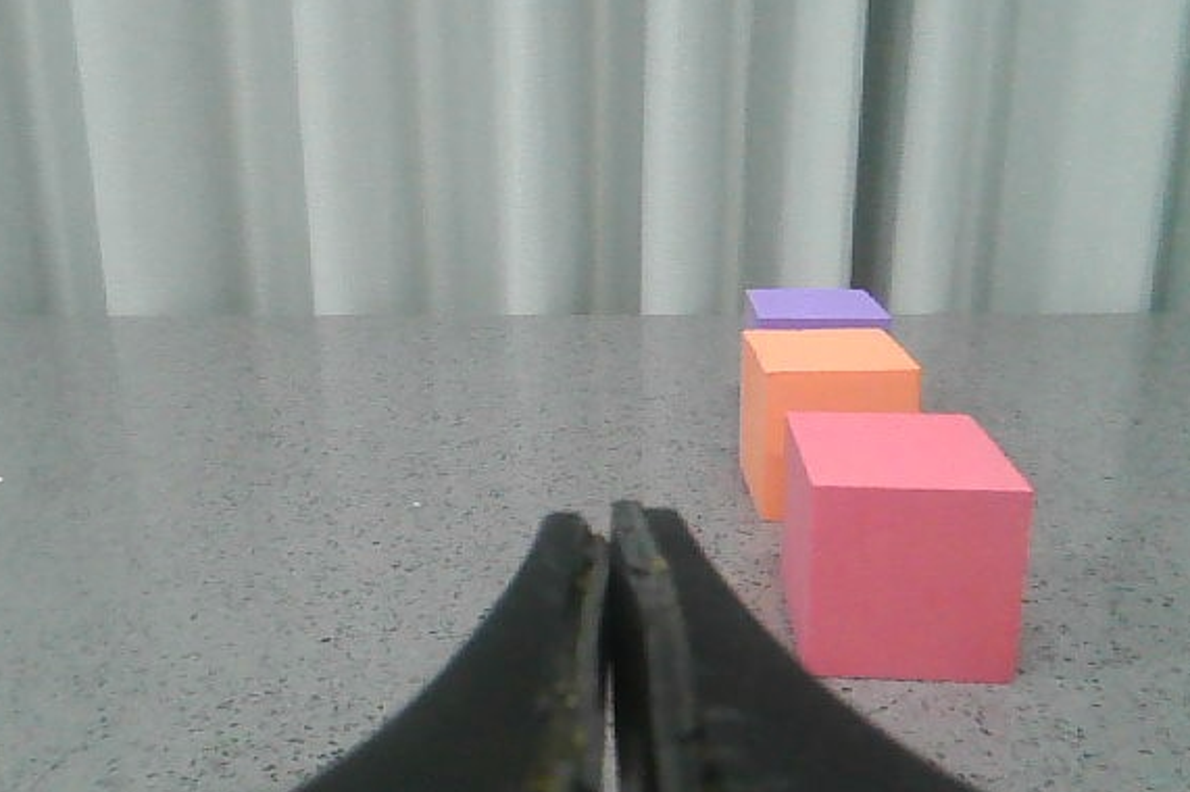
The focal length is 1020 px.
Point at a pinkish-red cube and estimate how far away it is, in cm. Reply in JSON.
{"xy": [907, 507], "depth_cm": 28.4}
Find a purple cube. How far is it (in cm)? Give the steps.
Location: (767, 307)
Edges: (747, 308), (884, 308)
Size in pixels = 884 - 747 = 137 px
Actual size: about 6.4 cm
Distance from the camera = focal length * actual size / size in pixels = 1020 * 6.4 / 137 = 47.6 cm
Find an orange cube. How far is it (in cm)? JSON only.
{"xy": [797, 369], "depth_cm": 38.5}
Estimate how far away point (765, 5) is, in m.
0.686
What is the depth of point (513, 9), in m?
0.663
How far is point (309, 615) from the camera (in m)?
0.334
